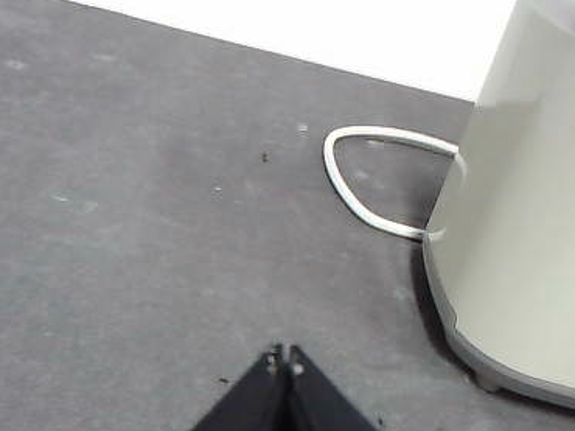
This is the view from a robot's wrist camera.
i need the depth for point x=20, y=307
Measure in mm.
321 millimeters.

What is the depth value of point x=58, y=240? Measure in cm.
37.2 centimeters.

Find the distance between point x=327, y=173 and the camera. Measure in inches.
20.7 inches.

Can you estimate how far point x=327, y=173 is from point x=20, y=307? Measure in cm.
26.5 centimeters.

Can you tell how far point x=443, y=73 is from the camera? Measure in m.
0.784 meters.

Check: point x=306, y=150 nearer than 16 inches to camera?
No.

